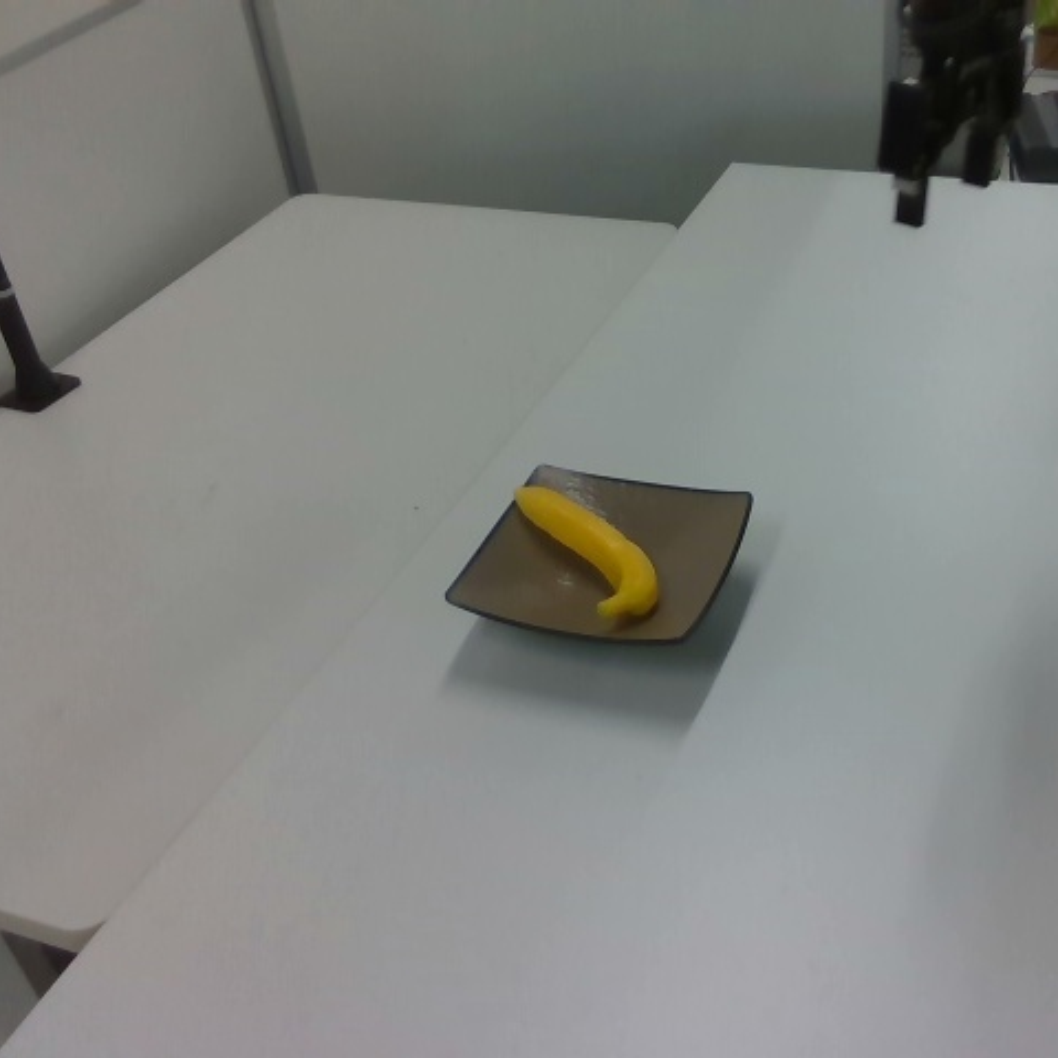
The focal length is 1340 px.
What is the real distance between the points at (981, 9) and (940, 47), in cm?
3.5
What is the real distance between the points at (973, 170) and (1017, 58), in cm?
8.4
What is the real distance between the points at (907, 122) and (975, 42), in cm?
6.5
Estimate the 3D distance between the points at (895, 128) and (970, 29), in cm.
7.6
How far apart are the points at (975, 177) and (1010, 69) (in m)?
0.081
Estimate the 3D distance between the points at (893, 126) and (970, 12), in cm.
8.4
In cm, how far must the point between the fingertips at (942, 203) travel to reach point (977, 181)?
4.4
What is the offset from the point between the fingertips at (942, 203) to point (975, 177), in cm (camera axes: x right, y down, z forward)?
2.9, -2.5, 2.2
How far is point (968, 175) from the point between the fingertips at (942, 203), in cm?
4.4
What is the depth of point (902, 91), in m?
0.878
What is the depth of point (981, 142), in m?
0.981
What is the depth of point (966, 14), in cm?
86.1
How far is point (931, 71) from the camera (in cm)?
89.1
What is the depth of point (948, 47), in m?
0.876
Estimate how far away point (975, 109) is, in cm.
93.3
